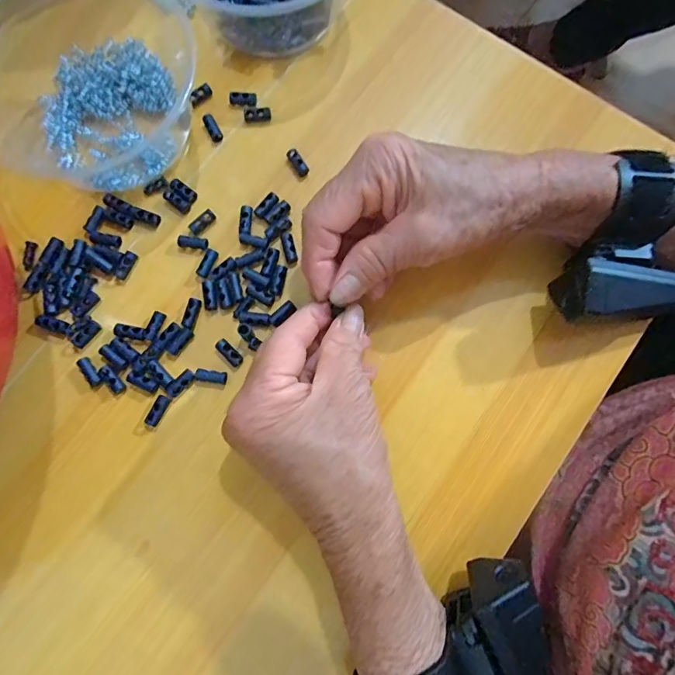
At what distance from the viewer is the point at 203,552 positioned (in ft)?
0.839

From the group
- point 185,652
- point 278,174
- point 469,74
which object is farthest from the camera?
point 469,74

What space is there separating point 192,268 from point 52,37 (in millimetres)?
209

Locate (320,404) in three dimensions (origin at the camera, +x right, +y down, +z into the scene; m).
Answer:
(-0.008, 0.031, 0.205)

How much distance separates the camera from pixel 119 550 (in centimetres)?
25.5

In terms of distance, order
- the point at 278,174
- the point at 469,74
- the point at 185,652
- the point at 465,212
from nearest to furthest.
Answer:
the point at 465,212 → the point at 185,652 → the point at 278,174 → the point at 469,74

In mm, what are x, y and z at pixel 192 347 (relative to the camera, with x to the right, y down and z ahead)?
(-90, 7, 276)

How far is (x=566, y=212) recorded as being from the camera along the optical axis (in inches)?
9.32

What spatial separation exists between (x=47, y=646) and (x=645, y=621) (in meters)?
0.306

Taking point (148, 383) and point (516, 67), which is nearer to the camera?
point (148, 383)

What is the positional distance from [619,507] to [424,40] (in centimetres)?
33.7

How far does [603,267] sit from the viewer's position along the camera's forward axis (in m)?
0.241

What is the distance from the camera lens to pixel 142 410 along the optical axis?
272 mm

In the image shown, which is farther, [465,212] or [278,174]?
[278,174]

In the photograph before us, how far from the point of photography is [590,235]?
252 millimetres

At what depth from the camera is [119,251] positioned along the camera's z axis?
28.9 cm

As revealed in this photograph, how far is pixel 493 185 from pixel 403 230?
1.89 inches

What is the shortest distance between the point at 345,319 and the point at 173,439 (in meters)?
0.128

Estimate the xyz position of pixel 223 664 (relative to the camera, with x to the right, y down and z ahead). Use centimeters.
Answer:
(-6.2, 17.9, 24.4)

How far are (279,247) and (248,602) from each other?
21.1 centimetres

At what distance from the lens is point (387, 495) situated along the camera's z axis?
0.667ft

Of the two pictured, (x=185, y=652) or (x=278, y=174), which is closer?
(x=185, y=652)

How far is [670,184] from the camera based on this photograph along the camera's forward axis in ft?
0.761
